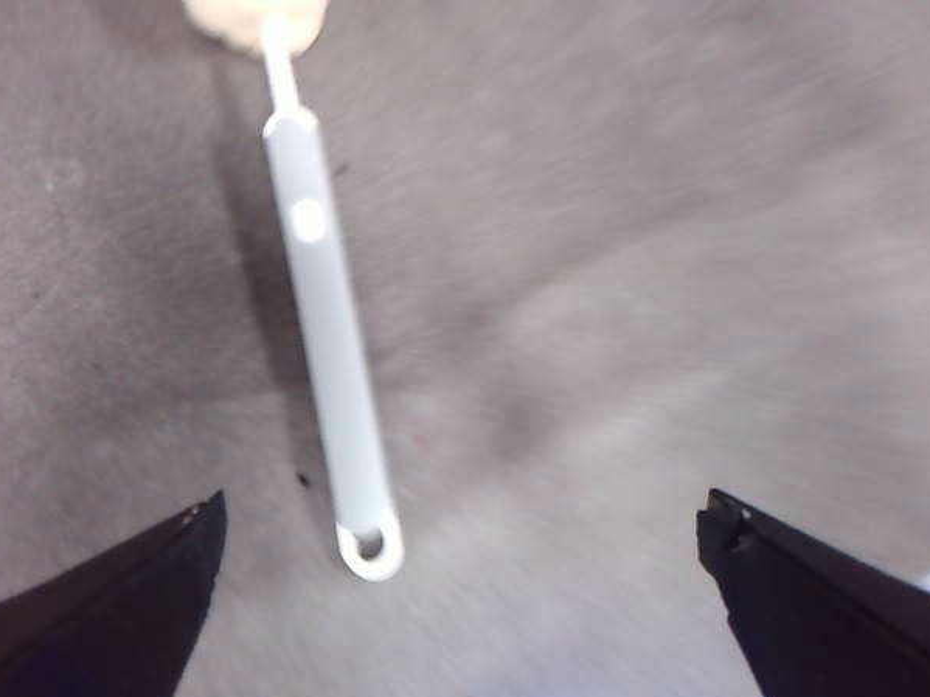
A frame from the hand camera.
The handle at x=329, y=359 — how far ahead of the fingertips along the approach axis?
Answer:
121mm ahead.
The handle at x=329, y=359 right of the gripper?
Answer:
No.
